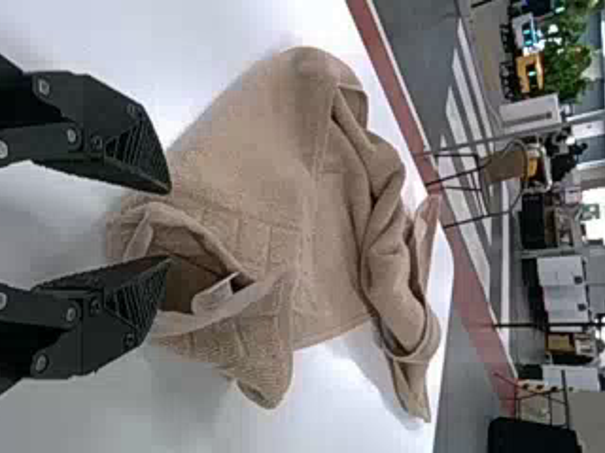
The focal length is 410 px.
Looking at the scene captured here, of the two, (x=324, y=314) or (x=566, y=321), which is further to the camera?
(x=566, y=321)

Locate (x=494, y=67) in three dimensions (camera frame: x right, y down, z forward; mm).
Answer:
(3691, -3076, 7734)

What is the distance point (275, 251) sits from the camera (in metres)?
0.323

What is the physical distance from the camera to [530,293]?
7.146 metres

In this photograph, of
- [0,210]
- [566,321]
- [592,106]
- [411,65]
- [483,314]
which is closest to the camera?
[0,210]

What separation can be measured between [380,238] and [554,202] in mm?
8807

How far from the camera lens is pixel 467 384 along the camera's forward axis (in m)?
3.918

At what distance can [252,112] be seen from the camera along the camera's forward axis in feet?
1.065

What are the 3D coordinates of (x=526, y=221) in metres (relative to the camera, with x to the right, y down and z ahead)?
(4.365, -0.094, 7.848)

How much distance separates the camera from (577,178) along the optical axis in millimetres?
7739

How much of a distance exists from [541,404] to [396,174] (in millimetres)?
6043

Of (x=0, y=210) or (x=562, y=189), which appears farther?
(x=562, y=189)

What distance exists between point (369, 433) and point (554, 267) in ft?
25.206

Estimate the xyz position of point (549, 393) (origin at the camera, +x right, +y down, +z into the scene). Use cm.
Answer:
(319.5, 216.7, 519.8)

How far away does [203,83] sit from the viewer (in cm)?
29.9

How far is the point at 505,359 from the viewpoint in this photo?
543.2 cm

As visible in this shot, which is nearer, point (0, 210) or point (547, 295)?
point (0, 210)

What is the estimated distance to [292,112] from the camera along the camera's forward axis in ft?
1.204

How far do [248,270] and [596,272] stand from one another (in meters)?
8.338

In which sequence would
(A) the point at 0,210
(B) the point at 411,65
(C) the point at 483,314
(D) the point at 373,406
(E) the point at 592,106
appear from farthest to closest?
(E) the point at 592,106
(C) the point at 483,314
(B) the point at 411,65
(D) the point at 373,406
(A) the point at 0,210

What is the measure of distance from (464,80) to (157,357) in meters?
6.043

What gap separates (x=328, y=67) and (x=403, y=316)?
0.257 metres

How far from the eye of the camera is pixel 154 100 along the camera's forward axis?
263 millimetres
